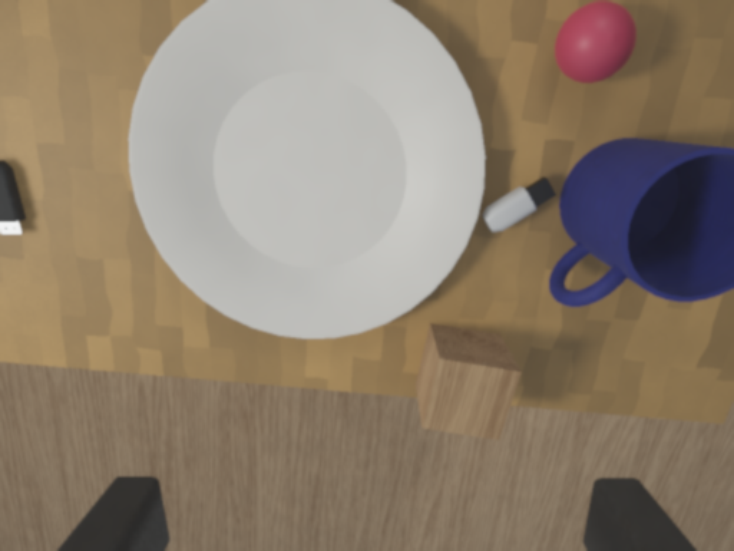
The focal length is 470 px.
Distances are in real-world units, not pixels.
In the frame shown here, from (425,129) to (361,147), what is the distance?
0.042 m

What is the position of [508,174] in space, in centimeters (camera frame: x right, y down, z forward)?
(9.6, -6.9, 32.0)

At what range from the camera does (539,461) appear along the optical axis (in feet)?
4.563

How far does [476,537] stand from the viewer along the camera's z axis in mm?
1491

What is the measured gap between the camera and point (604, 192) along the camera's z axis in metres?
0.267

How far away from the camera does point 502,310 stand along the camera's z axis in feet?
1.157

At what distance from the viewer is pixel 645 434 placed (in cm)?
135.4

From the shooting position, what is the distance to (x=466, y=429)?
323 mm

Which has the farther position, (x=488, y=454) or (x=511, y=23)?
(x=488, y=454)

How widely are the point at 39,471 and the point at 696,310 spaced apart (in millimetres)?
1735

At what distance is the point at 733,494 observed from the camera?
142.1cm

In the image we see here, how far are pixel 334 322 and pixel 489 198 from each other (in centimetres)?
13.9

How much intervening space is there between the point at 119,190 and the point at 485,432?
30.3cm

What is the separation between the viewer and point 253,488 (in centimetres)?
143.9

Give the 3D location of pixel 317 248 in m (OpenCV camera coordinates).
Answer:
(-0.035, -0.019, 0.335)

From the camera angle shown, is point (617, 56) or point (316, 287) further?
point (316, 287)

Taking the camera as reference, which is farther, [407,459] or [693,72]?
[407,459]
